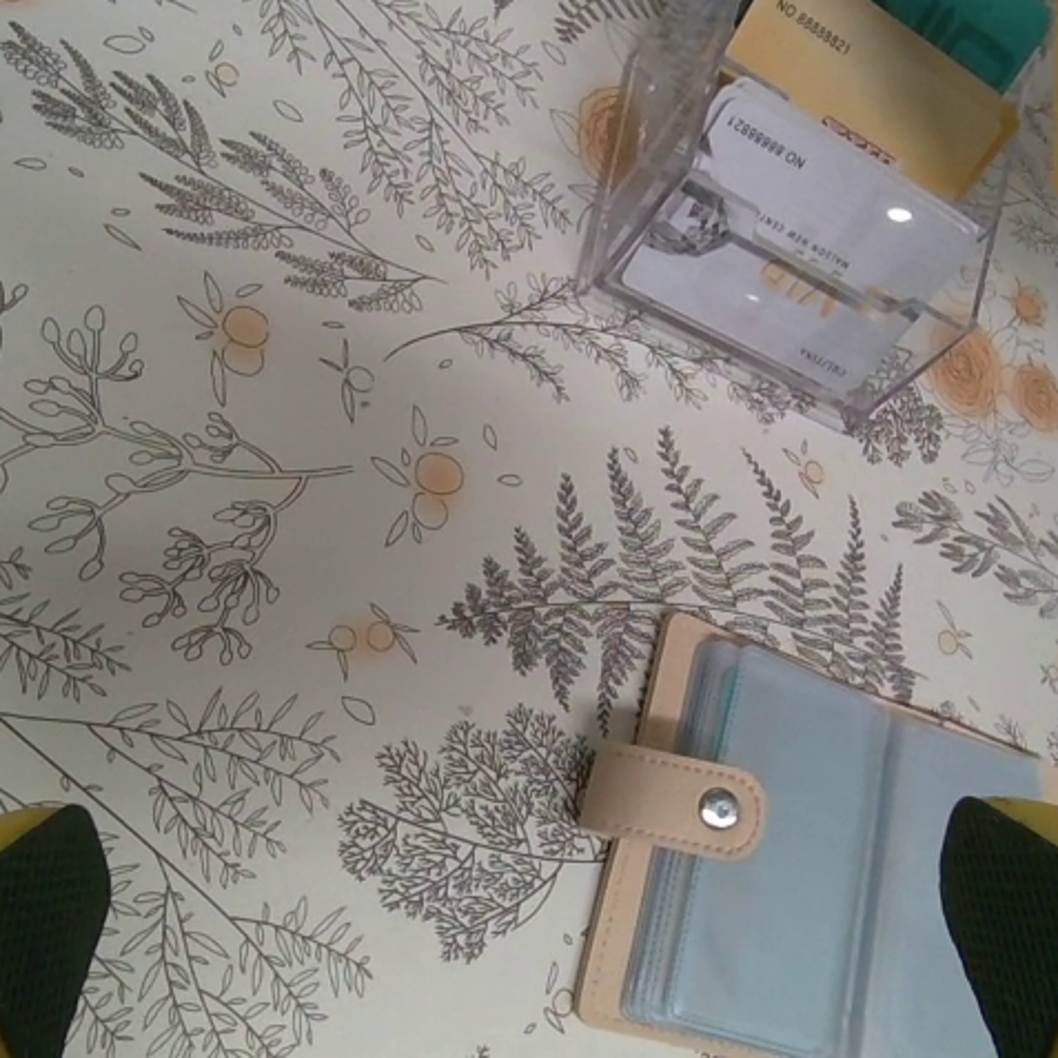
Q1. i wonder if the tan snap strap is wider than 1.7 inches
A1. No

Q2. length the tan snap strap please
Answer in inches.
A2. About 1.7 inches

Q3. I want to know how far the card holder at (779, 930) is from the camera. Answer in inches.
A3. About 8.8 inches

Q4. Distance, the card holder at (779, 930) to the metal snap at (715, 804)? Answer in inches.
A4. About 1.8 inches

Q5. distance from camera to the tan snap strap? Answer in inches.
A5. About 8.1 inches

